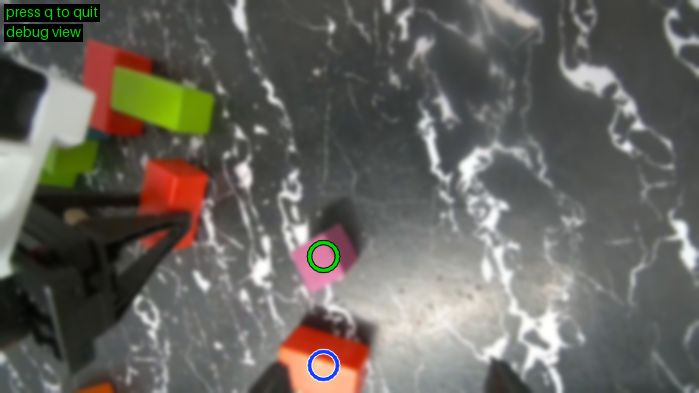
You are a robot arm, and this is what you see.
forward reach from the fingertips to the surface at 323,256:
11.2 centimetres
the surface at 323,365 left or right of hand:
left
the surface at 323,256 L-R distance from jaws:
left 5.1 centimetres
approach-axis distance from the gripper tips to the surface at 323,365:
8.8 centimetres
